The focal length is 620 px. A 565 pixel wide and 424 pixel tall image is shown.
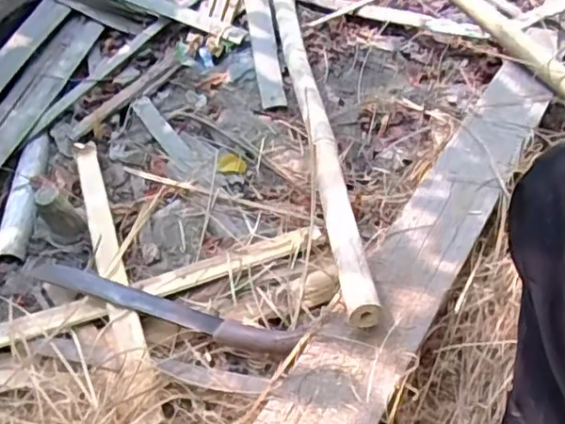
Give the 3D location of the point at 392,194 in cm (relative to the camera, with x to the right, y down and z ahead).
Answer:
(16.8, -2.7, 94.3)

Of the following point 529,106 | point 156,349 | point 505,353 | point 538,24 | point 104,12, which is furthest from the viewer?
point 104,12

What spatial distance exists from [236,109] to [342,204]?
0.435 metres

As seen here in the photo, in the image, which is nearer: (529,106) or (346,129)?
(529,106)

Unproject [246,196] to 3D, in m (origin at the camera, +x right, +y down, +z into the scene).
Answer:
(-0.057, -0.025, 0.992)

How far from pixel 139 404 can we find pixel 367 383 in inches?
10.50

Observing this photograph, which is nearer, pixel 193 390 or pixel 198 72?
pixel 193 390

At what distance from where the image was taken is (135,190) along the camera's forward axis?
41.79 inches

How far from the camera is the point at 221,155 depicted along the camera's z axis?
1043mm

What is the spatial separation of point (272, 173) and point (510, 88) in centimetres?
40.2

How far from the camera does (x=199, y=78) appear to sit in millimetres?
1210

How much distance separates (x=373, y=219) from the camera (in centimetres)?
91.9

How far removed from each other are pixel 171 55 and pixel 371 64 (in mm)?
391

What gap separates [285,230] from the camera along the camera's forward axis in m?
0.940

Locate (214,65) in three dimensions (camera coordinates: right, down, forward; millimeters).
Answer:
(-131, -284, 1218)

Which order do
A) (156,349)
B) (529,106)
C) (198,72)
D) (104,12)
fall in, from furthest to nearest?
(104,12), (198,72), (529,106), (156,349)

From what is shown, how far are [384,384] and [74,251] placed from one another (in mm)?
569

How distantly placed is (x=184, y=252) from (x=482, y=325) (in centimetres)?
44.5

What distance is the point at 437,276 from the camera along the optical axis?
725 millimetres

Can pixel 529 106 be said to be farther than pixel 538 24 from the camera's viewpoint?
No

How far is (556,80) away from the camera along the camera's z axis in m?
0.933

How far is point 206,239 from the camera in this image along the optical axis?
3.080ft

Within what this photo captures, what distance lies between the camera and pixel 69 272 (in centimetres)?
89.6
